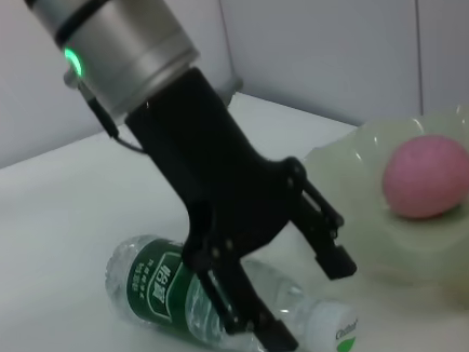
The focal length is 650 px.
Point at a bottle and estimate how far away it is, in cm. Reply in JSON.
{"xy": [152, 290], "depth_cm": 41.3}
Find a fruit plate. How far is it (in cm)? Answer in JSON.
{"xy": [453, 247], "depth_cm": 38.1}
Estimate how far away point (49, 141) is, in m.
0.873
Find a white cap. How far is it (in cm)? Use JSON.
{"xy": [333, 323], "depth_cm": 36.0}
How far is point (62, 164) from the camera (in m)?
0.811
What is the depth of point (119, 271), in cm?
43.4
